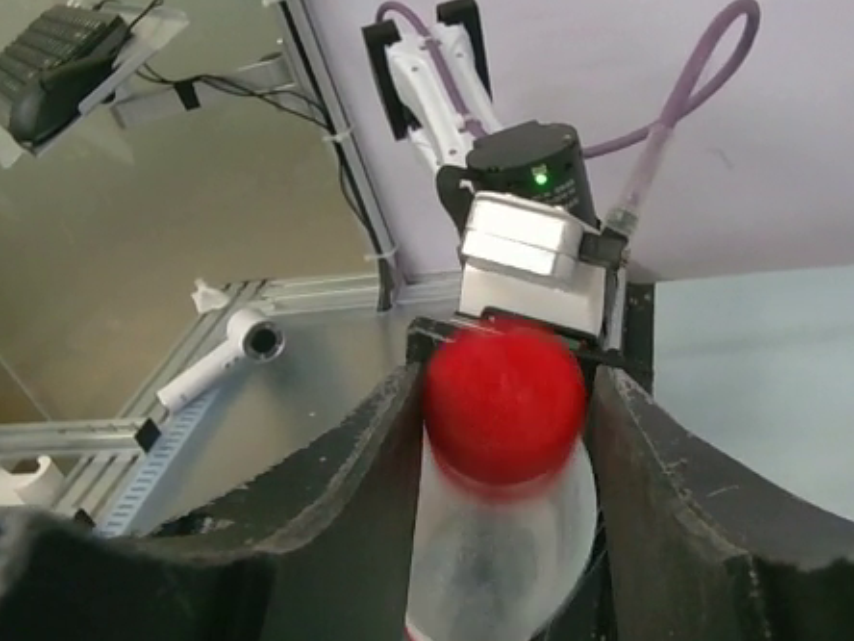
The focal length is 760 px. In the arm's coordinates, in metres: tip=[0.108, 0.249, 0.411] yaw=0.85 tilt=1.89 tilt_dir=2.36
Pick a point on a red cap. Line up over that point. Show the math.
Red cap: pixel (504, 389)
Where the gripper would land: (510, 378)
Offset right in the image ≈ 0.000 m
Offset up in the image ≈ -0.009 m
Image right, in the arm's axes = (cos(yaw), sin(yaw)) = (cos(0.85), sin(0.85)) = (0.660, 0.751)
Image up, in the arm's axes = (-sin(yaw), cos(yaw)) = (-0.751, 0.660)
Move = offset right × image right + offset up × image up = 0.000 × (0.660, 0.751) + (-0.009) × (-0.751, 0.660) = (0.007, -0.006) m
Goal = tip + move = (0.108, 0.249) + (0.007, -0.006) = (0.115, 0.243) m
Length of the move = √(0.007² + (-0.006)²) = 0.009 m
Lined up before the move (within 0.02 m)? 0.009 < 0.02, so yes
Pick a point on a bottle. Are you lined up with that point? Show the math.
Bottle: pixel (493, 543)
Where the gripper would land: (510, 378)
Offset right in the image ≈ -0.014 m
Offset up in the image ≈ 0.001 m
Image right, in the arm's axes = (cos(yaw), sin(yaw)) = (cos(0.85), sin(0.85)) = (0.660, 0.751)
Image up, in the arm's axes = (-sin(yaw), cos(yaw)) = (-0.751, 0.660)
Move = offset right × image right + offset up × image up = -0.014 × (0.660, 0.751) + 0.001 × (-0.751, 0.660) = (-0.010, -0.010) m
Goal = tip + move = (0.108, 0.249) + (-0.010, -0.010) = (0.098, 0.239) m
Length of the move = √((-0.010)² + (-0.010)²) = 0.014 m
Lined up (within 0.02 m)? 0.014 < 0.02, so yes
